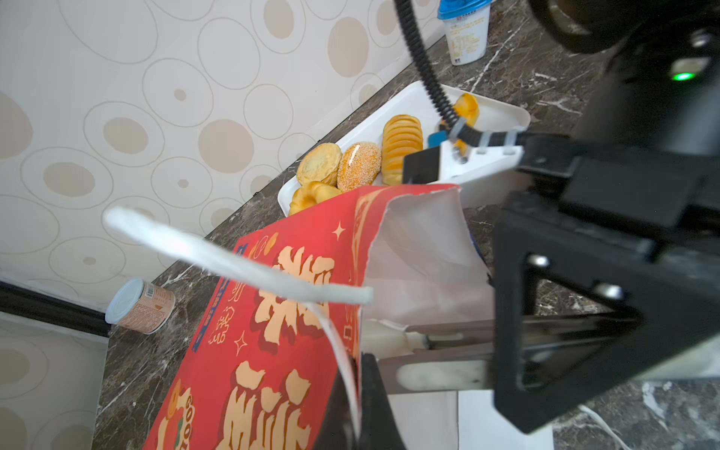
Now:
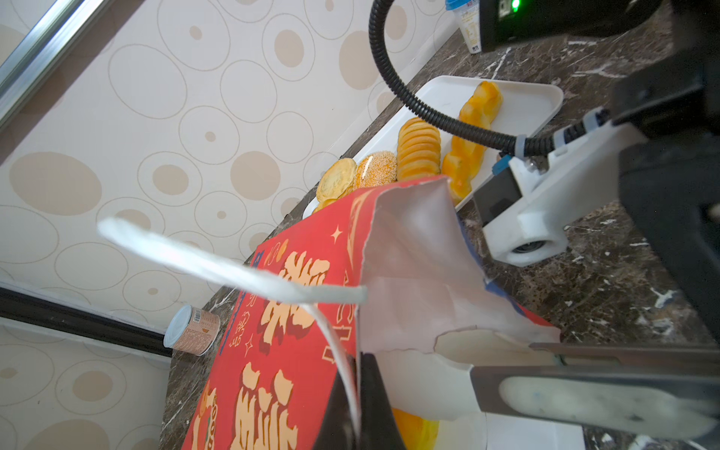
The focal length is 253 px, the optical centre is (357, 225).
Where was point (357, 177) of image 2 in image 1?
[343, 163]
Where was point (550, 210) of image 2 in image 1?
moved
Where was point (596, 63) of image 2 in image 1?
[556, 96]
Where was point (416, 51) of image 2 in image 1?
[401, 50]
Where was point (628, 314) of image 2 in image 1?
[567, 301]
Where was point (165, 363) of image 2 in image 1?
[99, 343]
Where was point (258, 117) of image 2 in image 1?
[237, 84]
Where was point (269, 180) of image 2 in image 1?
[241, 153]
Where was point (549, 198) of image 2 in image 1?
moved
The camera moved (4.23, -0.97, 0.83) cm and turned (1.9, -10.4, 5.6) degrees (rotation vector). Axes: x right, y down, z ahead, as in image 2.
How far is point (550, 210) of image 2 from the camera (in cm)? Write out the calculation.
Same point in image 1: it moved, so can't triangulate
Estimated depth ≈ 13.0 cm
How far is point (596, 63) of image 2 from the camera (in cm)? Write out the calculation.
Same point in image 1: (556, 96)
Lens distortion: small, but non-square pixels can throw off triangulation
Estimated depth ≈ 31.6 cm
